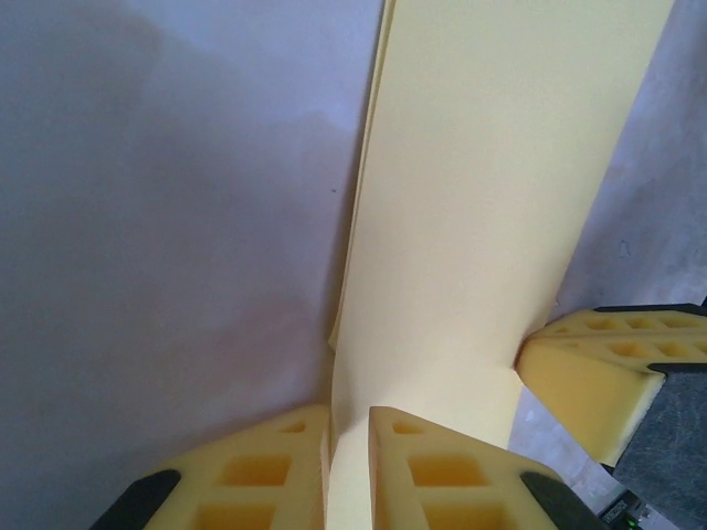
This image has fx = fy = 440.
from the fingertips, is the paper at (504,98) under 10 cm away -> yep
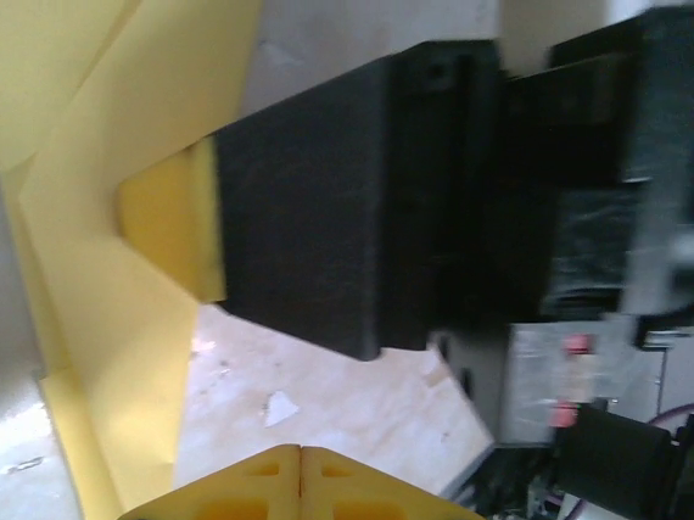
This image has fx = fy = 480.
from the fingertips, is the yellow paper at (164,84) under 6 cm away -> nope
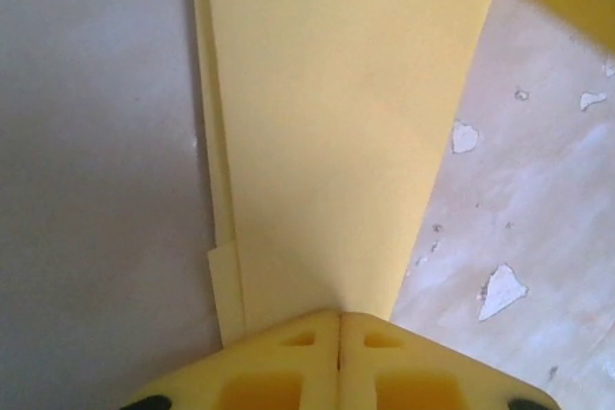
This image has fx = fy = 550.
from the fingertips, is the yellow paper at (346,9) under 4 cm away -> nope
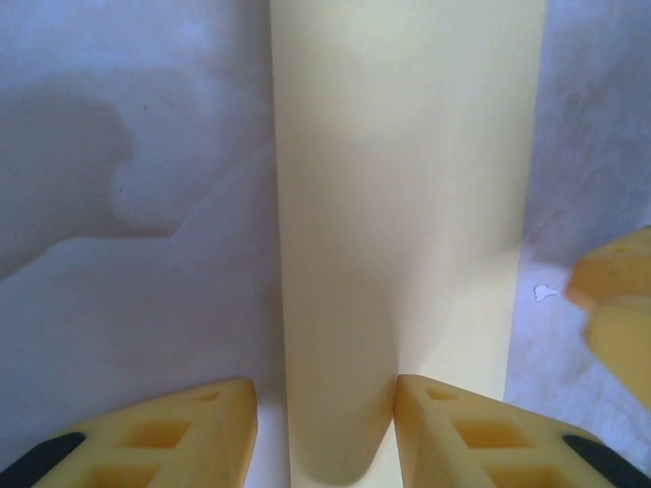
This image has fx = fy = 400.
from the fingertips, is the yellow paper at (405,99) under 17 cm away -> yep
